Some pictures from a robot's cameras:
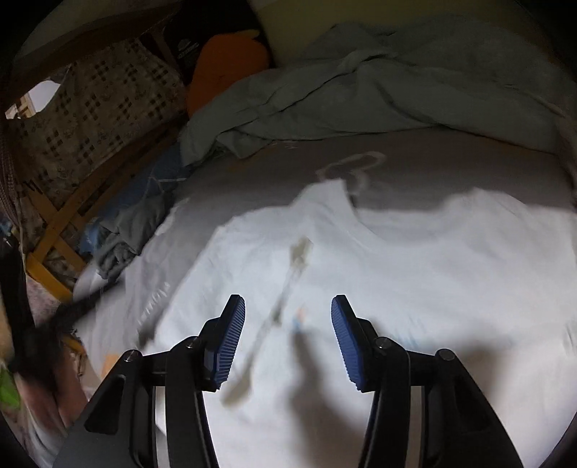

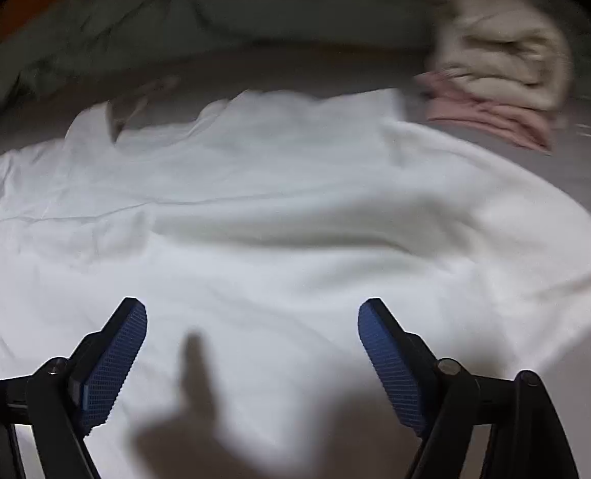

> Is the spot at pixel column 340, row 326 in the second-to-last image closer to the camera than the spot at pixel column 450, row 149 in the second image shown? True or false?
True.
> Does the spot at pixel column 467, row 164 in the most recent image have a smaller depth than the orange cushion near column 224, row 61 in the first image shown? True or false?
True.
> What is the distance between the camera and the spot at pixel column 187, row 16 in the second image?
Around 401 millimetres.
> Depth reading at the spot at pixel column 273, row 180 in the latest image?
Around 217 millimetres.
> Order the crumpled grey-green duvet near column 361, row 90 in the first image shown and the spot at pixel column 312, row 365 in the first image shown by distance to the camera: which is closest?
The spot at pixel column 312, row 365 in the first image shown.
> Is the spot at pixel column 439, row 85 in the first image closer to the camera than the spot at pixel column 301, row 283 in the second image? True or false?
False.
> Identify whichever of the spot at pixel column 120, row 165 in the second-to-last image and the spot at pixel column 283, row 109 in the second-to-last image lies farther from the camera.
The spot at pixel column 120, row 165 in the second-to-last image.
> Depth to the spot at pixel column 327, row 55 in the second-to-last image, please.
Around 553 millimetres.
